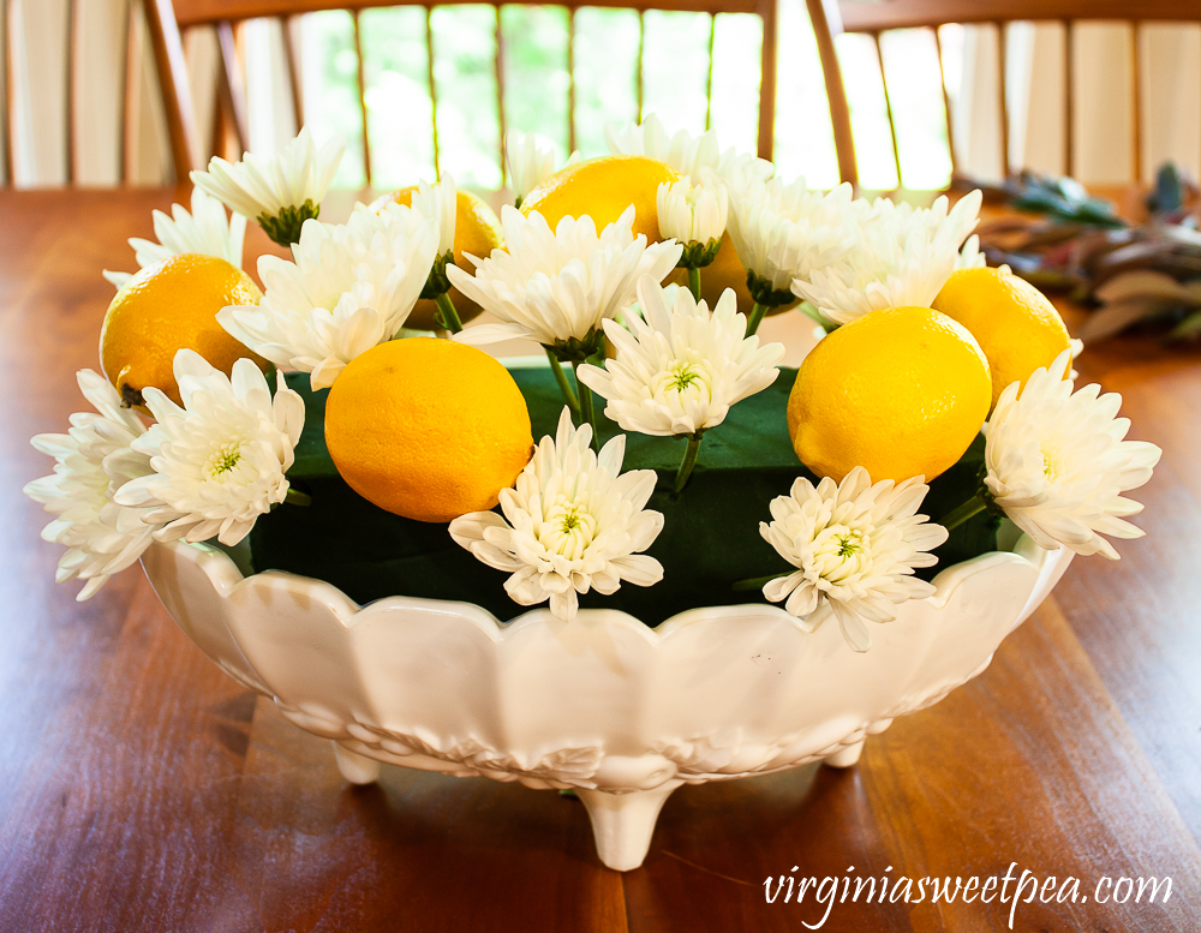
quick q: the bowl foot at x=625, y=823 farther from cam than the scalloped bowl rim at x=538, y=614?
yes
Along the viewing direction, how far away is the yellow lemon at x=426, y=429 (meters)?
The estimated depth of the yellow lemon at x=426, y=429 from the camera is 0.505 metres.
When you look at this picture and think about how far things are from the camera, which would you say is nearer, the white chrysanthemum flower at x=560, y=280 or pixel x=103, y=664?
In the depth comparison of the white chrysanthemum flower at x=560, y=280 and pixel x=103, y=664, the closer one is the white chrysanthemum flower at x=560, y=280.
